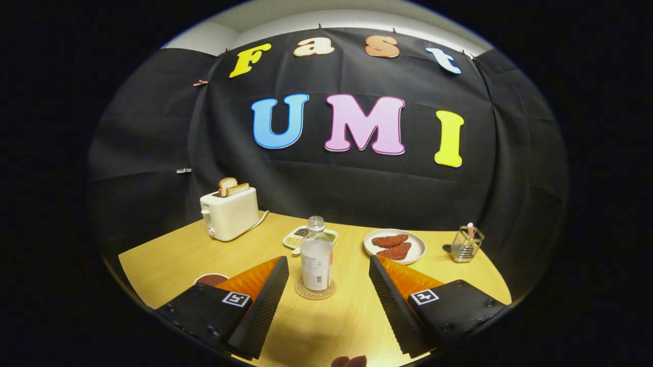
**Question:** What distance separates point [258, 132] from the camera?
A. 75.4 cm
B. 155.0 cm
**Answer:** A. 75.4 cm

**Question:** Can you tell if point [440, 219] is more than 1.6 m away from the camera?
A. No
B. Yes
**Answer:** A. No

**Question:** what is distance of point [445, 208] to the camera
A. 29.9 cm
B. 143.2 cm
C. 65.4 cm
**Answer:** C. 65.4 cm

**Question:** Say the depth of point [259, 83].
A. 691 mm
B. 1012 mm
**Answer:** A. 691 mm

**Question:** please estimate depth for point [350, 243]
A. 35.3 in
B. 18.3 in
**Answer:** B. 18.3 in

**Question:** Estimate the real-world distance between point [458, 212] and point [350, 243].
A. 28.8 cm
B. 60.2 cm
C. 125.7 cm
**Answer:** B. 60.2 cm

